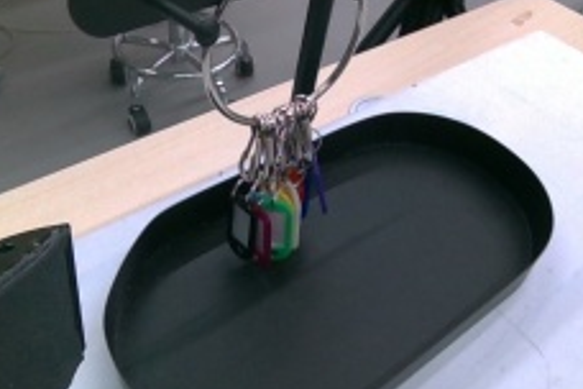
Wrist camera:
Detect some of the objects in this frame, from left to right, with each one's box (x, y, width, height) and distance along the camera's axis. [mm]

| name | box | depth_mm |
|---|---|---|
| colorful key tag | [228, 184, 30, 77] | 311 |
| colorful key tag | [251, 202, 23, 64] | 309 |
| colorful key tag | [256, 192, 41, 69] | 307 |
| colorful key tag | [276, 179, 26, 72] | 309 |
| colorful key tag | [286, 166, 21, 36] | 310 |

